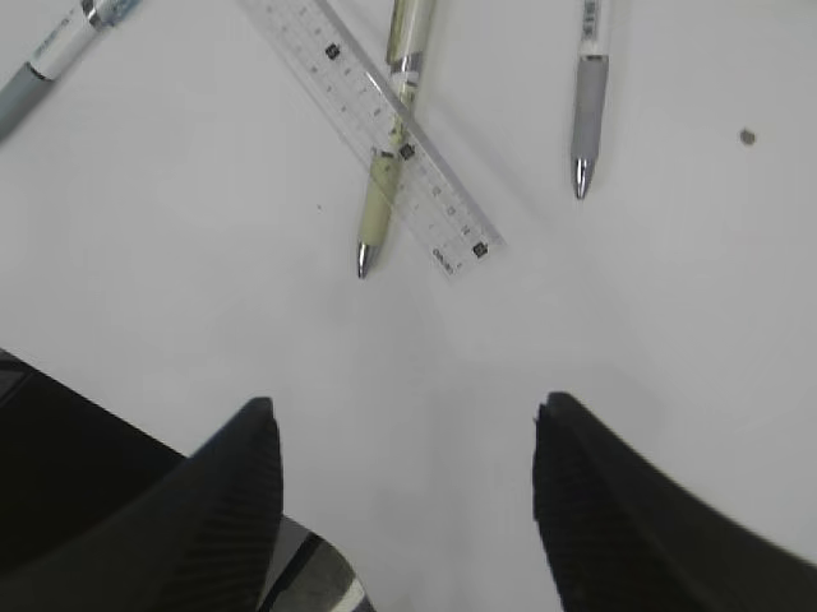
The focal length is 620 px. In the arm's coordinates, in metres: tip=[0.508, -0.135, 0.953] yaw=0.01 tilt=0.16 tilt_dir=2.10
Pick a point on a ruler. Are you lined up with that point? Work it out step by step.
Ruler: pixel (304, 31)
Spot straight below the gripper: (427, 243)
Error right in the image ≈ -0.052 m
Error up in the image ≈ 0.086 m
Image right, in the arm's axes = (cos(yaw), sin(yaw)) = (cos(0.01), sin(0.01)) = (1.000, 0.010)
Image up, in the arm's axes = (-sin(yaw), cos(yaw)) = (-0.010, 1.000)
Move = error right × image right + error up × image up = -0.052 × (1.000, 0.010) + 0.086 × (-0.010, 1.000) = (-0.053, 0.085) m
Target = tip + move = (0.508, -0.135) + (-0.053, 0.085) = (0.455, -0.050) m
Length of the move = √((-0.053)² + 0.085²) = 0.100 m
Lined up (within 0.02 m)? 0.100 ≥ 0.02, so no
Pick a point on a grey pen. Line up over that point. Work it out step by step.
Grey pen: pixel (58, 45)
Spot straight below the gripper: (427, 243)
Error right in the image ≈ -0.154 m
Error up in the image ≈ 0.080 m
Image right, in the arm's axes = (cos(yaw), sin(yaw)) = (cos(0.01), sin(0.01)) = (1.000, 0.010)
Image up, in the arm's axes = (-sin(yaw), cos(yaw)) = (-0.010, 1.000)
Move = error right × image right + error up × image up = -0.154 × (1.000, 0.010) + 0.080 × (-0.010, 1.000) = (-0.155, 0.078) m
Target = tip + move = (0.508, -0.135) + (-0.155, 0.078) = (0.353, -0.057) m
Length of the move = √((-0.155)² + 0.078²) = 0.174 m
Lined up to begin with (within 0.02 m)? 0.174 ≥ 0.02, so no
